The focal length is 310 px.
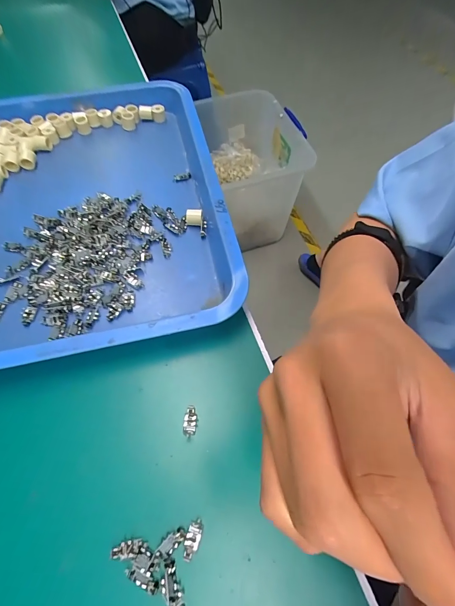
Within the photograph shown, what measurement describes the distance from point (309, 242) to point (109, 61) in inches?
37.12

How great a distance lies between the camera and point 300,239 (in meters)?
1.36

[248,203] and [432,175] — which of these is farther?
[248,203]

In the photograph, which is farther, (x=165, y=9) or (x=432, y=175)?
(x=165, y=9)

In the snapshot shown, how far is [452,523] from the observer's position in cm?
9.4

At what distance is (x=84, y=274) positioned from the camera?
1.122 feet

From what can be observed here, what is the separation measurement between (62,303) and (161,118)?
0.35 m

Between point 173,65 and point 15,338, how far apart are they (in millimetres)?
1323

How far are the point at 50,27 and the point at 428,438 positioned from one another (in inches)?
44.62

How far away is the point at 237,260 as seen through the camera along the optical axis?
12.76 inches

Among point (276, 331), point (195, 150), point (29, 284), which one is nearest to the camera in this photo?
point (29, 284)

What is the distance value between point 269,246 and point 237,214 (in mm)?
315

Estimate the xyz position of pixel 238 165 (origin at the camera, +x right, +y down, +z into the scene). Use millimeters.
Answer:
(44, -568, 1266)

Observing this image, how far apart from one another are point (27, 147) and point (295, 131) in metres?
0.93

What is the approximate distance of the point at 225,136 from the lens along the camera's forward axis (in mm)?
1355

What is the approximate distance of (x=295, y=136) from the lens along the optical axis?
1097 millimetres

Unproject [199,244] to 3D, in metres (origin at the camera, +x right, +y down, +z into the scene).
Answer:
(-0.034, -0.071, 0.376)

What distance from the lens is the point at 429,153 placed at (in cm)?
29.1

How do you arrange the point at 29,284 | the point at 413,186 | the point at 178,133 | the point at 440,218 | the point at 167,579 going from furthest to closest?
the point at 178,133 > the point at 29,284 > the point at 413,186 > the point at 440,218 > the point at 167,579

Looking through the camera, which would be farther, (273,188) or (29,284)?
(273,188)

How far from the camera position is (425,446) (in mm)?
112

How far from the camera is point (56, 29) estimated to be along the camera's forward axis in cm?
78.0

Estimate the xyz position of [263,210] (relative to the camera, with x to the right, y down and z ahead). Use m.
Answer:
(0.123, -0.316, 1.049)
